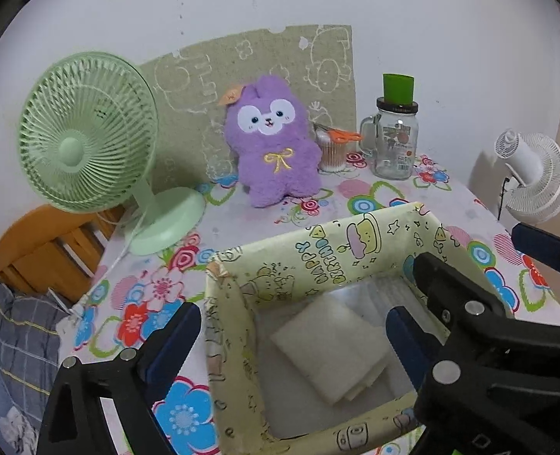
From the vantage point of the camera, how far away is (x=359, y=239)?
0.649ft

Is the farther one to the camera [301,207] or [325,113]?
[325,113]

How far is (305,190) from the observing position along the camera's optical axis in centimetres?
37.6

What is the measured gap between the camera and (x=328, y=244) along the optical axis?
7.71 inches

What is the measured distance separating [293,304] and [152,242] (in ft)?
0.856

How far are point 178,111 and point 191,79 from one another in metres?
0.067

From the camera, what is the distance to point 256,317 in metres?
0.229

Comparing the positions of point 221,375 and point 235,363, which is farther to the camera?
point 235,363

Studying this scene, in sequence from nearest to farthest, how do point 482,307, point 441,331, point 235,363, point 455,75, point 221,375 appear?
1. point 482,307
2. point 221,375
3. point 235,363
4. point 441,331
5. point 455,75

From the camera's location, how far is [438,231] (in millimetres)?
168

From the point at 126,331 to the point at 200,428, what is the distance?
6.48 inches

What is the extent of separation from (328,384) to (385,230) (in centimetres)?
14.1

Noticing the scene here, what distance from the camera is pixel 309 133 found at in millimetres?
371

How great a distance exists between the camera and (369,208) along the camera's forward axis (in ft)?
1.123

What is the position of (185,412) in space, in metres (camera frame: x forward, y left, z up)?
(0.168, 0.097, -0.180)

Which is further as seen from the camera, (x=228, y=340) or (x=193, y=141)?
(x=193, y=141)

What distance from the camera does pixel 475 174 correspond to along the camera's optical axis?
57.7 centimetres

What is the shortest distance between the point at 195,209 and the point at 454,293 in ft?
1.305

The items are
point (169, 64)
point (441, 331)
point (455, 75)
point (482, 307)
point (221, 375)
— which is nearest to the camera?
point (482, 307)

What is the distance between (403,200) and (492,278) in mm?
189

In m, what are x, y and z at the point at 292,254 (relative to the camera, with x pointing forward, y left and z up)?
(0.192, -0.010, -0.022)

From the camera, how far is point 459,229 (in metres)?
0.280

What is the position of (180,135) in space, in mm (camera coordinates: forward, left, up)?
(418, 197, 183)
